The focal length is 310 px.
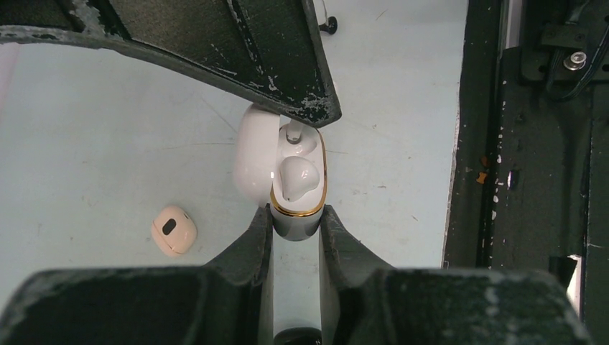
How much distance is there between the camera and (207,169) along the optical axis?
35.4 cm

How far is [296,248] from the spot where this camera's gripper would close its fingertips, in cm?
16.2

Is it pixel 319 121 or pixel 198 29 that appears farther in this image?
pixel 319 121

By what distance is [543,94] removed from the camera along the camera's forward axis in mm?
249

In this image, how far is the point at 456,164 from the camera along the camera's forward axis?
270 millimetres

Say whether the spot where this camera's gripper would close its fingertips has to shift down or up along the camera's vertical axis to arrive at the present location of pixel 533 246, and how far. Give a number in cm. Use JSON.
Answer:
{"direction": "down", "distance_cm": 3.8}

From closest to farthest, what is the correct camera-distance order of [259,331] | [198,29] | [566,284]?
[259,331], [198,29], [566,284]

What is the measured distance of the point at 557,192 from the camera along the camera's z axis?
0.234 metres

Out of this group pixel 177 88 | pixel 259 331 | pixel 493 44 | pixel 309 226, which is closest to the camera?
pixel 259 331

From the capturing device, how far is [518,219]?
241 mm

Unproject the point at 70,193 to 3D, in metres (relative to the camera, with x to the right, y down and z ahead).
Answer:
(-0.331, 0.029, 0.428)

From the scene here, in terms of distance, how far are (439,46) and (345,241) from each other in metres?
0.264

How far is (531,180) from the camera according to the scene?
242mm

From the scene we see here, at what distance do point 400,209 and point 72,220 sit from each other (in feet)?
1.405

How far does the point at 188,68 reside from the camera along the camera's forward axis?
0.098m

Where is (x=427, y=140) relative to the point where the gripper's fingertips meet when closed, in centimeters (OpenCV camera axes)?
(11.2, -4.7, 12.8)

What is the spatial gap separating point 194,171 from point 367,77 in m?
0.219

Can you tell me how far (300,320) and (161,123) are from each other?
28.9 cm

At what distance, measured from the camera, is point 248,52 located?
0.332ft

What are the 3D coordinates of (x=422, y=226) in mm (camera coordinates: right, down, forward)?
(101, 46, 267)

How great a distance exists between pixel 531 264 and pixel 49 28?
30.3 cm

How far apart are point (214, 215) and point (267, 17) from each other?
276 millimetres

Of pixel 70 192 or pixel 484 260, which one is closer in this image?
pixel 484 260

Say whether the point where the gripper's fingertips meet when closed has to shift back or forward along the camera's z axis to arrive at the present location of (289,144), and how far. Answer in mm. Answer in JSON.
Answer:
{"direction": "back", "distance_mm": 23}

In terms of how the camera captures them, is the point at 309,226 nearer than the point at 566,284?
Yes

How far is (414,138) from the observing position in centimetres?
28.2

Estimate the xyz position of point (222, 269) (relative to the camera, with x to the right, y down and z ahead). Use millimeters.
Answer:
(-20, 23, 73)
